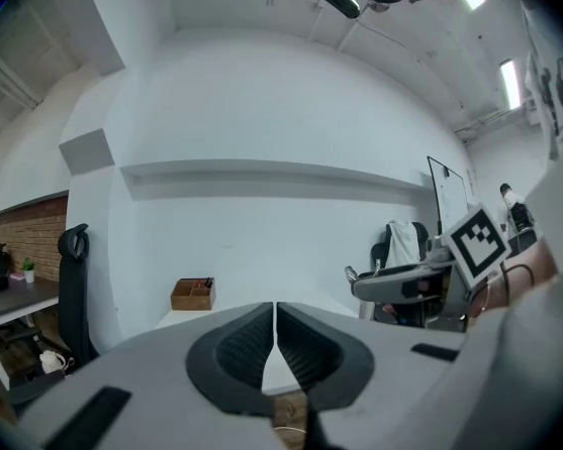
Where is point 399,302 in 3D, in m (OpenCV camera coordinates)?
(0.133, 0.086, 0.137)

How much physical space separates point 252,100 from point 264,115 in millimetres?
140

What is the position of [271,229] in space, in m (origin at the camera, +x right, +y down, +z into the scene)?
(-0.059, 0.027, 0.893)

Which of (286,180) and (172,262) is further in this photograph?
(286,180)

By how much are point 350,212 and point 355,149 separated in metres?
0.434

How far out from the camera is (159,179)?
2.409ft

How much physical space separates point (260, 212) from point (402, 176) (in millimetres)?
1158

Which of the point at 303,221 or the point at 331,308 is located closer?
the point at 331,308

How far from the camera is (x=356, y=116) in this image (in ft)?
3.118

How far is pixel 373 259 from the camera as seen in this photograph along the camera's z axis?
3.480 ft

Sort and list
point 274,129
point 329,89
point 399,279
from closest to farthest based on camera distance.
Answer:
1. point 399,279
2. point 274,129
3. point 329,89

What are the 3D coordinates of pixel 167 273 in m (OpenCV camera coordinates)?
(-0.638, 0.280, 0.706)

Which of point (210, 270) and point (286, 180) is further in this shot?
point (286, 180)

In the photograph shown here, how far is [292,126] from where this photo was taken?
80.0 centimetres

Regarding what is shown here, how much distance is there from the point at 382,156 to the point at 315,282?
1026mm

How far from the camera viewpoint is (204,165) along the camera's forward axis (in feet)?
2.414

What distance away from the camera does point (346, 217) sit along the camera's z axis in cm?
104.4

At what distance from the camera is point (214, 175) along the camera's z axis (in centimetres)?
82.8

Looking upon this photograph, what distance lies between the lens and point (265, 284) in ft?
2.801

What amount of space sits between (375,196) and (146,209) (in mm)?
1632

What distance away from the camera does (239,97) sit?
0.733 meters

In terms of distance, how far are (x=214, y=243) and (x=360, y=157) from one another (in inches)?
41.76

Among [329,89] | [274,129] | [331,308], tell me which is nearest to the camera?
[331,308]
